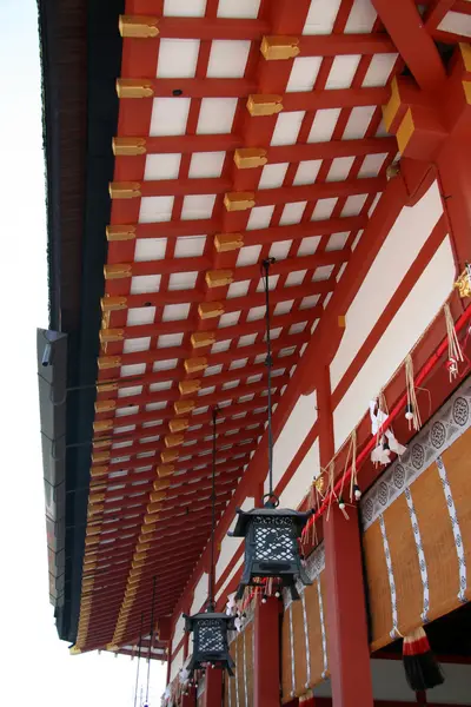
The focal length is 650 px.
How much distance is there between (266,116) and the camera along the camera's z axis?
11.6ft

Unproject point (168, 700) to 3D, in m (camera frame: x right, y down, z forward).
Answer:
(-1.14, 5.94, 11.13)

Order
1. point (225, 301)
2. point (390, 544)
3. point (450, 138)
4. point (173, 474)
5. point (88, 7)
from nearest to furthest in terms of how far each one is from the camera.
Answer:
point (88, 7) → point (450, 138) → point (390, 544) → point (225, 301) → point (173, 474)

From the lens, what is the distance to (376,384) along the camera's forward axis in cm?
417

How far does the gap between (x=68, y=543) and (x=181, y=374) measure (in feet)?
12.6

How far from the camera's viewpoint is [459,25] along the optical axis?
327 cm

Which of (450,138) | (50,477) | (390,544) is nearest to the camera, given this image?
(450,138)

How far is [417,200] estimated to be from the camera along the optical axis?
12.6ft

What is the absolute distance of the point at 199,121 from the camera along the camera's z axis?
3576 mm

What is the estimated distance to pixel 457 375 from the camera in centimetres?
325

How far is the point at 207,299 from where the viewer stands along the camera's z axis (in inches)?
191

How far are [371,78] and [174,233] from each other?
1.47 meters

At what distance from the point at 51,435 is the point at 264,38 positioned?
3.71 meters

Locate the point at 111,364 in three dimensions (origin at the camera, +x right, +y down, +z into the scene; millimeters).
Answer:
(-980, 88, 5133)

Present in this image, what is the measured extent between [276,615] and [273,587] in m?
0.28

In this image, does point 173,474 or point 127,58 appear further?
point 173,474

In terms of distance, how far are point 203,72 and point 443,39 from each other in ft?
4.03

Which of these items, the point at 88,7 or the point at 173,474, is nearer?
the point at 88,7

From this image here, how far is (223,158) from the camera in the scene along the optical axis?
3.84 m

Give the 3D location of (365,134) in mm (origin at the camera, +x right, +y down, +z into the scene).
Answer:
(795, -1334, 3973)

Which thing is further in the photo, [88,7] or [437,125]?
[437,125]

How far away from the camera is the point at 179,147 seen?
3.59m

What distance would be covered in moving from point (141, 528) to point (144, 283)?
196 inches
